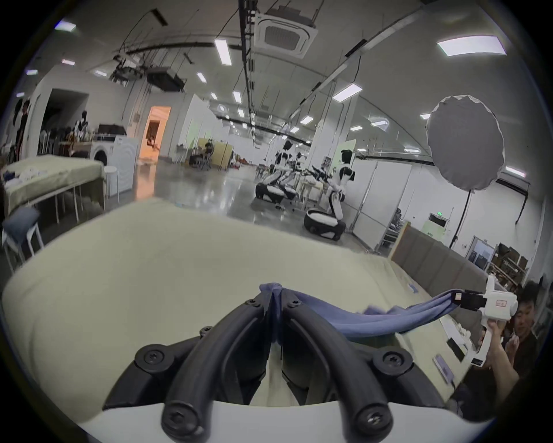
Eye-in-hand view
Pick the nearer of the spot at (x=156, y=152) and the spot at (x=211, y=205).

the spot at (x=211, y=205)

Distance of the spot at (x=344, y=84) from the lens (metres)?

roughly 4.38 m

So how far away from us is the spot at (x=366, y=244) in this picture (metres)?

roughly 2.96 m

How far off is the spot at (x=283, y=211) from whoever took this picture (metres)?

roughly 3.60 m

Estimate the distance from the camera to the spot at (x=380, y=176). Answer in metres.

roughly 2.92 m

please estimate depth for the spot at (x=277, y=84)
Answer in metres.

roughly 5.71 m

